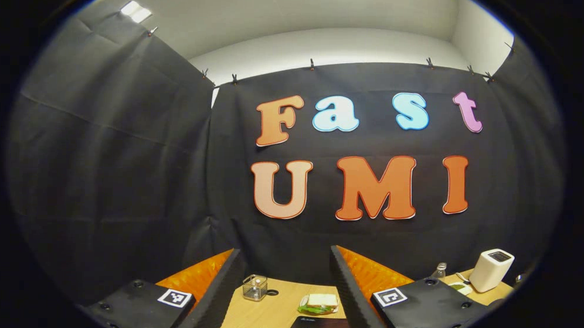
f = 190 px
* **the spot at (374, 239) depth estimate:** 67 centimetres
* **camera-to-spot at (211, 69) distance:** 238 centimetres
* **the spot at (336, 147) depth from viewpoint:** 82 centimetres
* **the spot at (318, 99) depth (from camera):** 92 centimetres
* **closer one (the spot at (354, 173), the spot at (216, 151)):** the spot at (354, 173)
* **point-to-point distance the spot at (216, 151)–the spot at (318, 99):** 66 centimetres
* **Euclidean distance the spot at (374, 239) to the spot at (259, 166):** 67 centimetres
